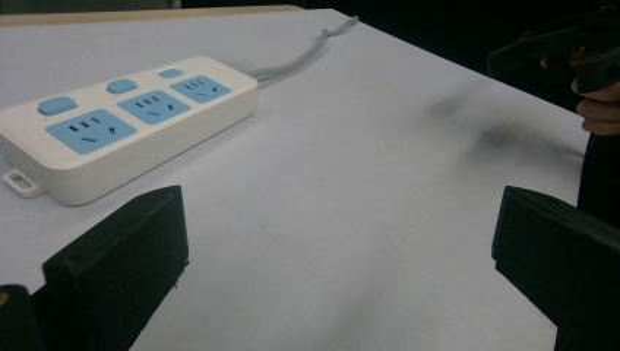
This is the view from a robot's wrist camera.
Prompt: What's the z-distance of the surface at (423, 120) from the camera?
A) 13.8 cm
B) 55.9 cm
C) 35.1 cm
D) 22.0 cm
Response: C) 35.1 cm

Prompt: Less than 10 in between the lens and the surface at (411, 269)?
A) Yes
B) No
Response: A) Yes

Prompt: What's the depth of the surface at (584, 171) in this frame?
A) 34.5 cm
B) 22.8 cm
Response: A) 34.5 cm

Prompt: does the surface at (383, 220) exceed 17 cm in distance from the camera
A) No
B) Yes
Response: B) Yes

